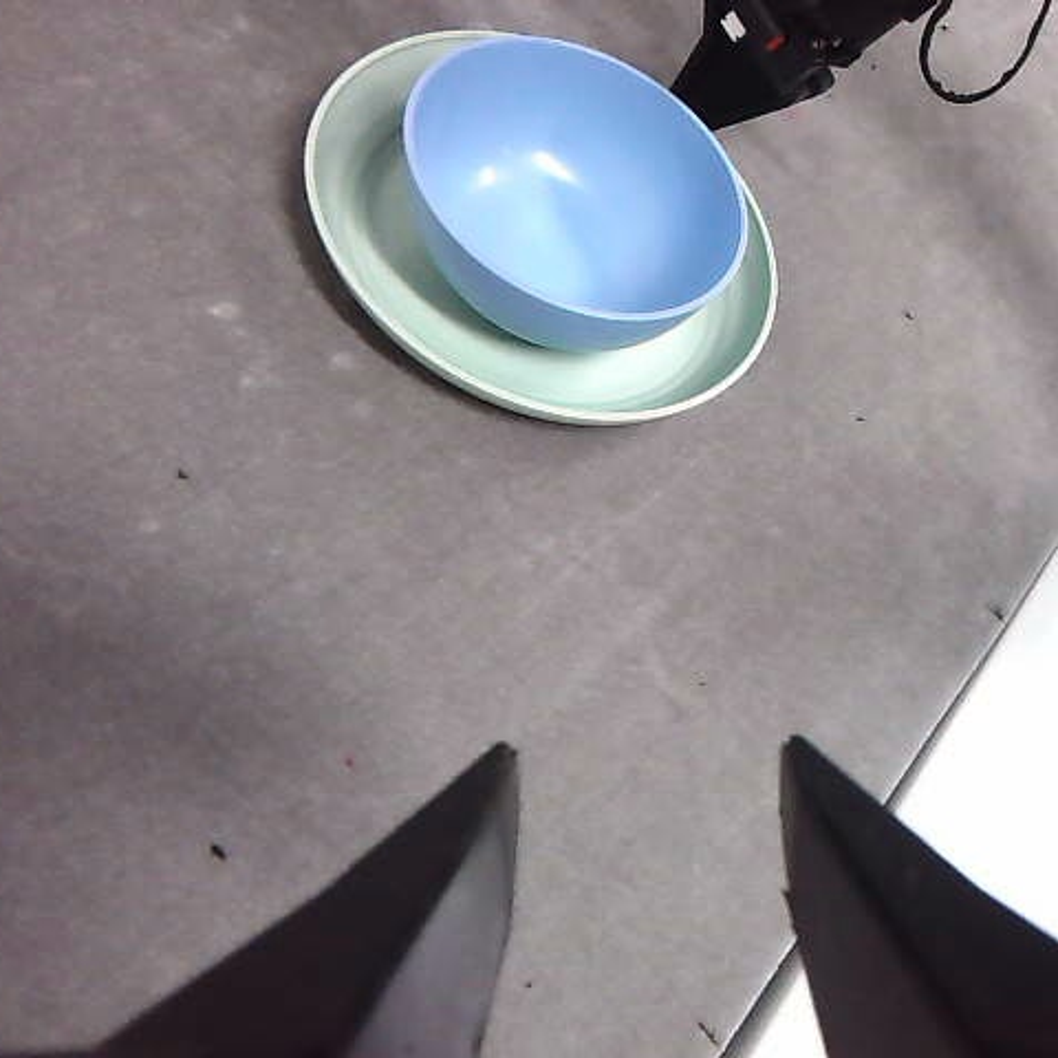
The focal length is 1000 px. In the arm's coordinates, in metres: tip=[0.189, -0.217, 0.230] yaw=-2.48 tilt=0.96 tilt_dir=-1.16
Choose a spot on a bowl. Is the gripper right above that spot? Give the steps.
Bowl: at (574, 186)
Spot straight below the gripper: (425, 999)
Gap right in the picture: about 0.025 m
Gap up in the picture: about 0.329 m
Picture right, in the arm's axes = (cos(yaw), sin(yaw)) = (cos(-2.48), sin(-2.48)) = (-0.789, -0.614)
Picture up, in the arm's axes = (-sin(yaw), cos(yaw)) = (0.614, -0.789)
Move = gap right * picture right + gap up * picture up = 0.025 * (-0.789, -0.614) + 0.329 * (0.614, -0.789) = (0.182, -0.275) m
New position = tip + move = (0.189, -0.217) + (0.182, -0.275) = (0.371, -0.492) m
Length of the move = sqrt(0.182^2 + (-0.275)^2) = 0.330 m
Lined up (within 0.02 m)? 0.330 >= 0.02, so no
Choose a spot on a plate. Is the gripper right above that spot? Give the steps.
Plate: at (530, 375)
Spot straight below the gripper: (425, 999)
Gap right in the picture: about 0.013 m
Gap up in the picture: about 0.225 m
Picture right, in the arm's axes = (cos(yaw), sin(yaw)) = (cos(-2.48), sin(-2.48)) = (-0.789, -0.614)
Picture up, in the arm's axes = (-sin(yaw), cos(yaw)) = (0.614, -0.789)
Move = gap right * picture right + gap up * picture up = 0.013 * (-0.789, -0.614) + 0.225 * (0.614, -0.789) = (0.128, -0.186) m
New position = tip + move = (0.189, -0.217) + (0.128, -0.186) = (0.317, -0.403) m
Length of the move = sqrt(0.128^2 + (-0.186)^2) = 0.226 m
Lined up (within 0.02 m)? 0.226 >= 0.02, so no
